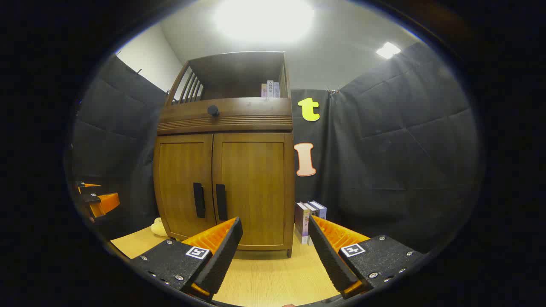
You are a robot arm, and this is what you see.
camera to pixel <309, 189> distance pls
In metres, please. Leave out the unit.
1.160

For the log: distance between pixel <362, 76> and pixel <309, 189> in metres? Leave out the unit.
1.191

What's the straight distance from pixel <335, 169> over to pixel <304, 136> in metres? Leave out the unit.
0.438

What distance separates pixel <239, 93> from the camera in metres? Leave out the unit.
0.805

